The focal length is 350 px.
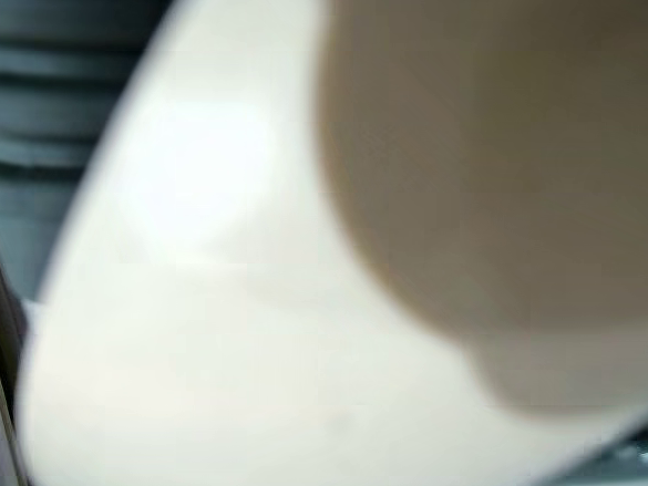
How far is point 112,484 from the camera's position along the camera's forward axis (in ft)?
0.28

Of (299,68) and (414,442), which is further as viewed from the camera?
(414,442)

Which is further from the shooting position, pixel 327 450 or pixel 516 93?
pixel 327 450

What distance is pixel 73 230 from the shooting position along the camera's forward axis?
2.31 inches

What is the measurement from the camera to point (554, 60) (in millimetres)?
49

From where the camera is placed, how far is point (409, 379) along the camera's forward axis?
2.45 inches

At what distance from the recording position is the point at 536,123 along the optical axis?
0.05m

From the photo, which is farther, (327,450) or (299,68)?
(327,450)

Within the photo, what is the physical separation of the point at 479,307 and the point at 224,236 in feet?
0.14

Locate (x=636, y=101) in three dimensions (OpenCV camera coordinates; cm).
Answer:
(6.9, -3.1, 8.4)

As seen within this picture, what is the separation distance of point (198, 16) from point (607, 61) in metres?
0.07

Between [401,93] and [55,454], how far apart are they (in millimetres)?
114

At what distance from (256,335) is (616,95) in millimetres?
94

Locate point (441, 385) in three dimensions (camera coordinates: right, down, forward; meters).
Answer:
(0.021, 0.025, 0.062)

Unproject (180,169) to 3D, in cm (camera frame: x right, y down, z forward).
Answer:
(-2.2, -1.1, 5.2)

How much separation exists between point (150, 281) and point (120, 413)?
38 mm

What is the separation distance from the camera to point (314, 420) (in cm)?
6.7

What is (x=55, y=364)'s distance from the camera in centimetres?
6.9

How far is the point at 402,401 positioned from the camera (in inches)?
2.52

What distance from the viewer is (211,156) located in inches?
2.01
